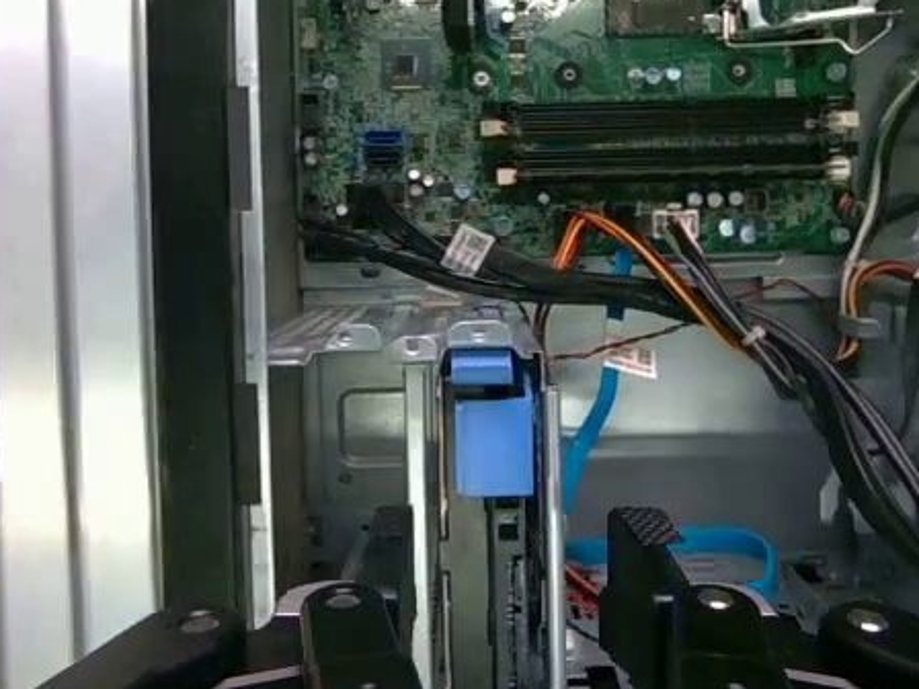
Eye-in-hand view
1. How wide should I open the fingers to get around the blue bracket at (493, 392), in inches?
0.9 inches
